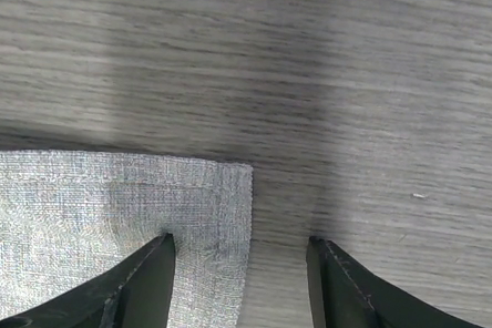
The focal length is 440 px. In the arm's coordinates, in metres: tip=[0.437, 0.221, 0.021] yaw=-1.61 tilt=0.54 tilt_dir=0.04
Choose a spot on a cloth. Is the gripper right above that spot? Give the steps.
Cloth: pixel (0, 232)
Going straight down, the gripper lands at: (241, 247)
Gap right in the image ≈ -0.084 m
Gap up in the image ≈ 0.004 m
Image right, in the arm's axes = (cos(yaw), sin(yaw)) = (cos(-1.61), sin(-1.61)) = (-0.039, -0.999)
Image up, in the arm's axes = (-sin(yaw), cos(yaw)) = (0.999, -0.039)
Move = gap right · image right + gap up · image up = -0.084 · (-0.039, -0.999) + 0.004 · (0.999, -0.039) = (0.007, 0.084) m
New position = tip + move = (0.437, 0.221) + (0.007, 0.084) = (0.444, 0.305) m
Distance to move = √(0.007² + 0.084²) = 0.084 m
Lined up (within 0.02 m)? 0.084 ≥ 0.02, so no
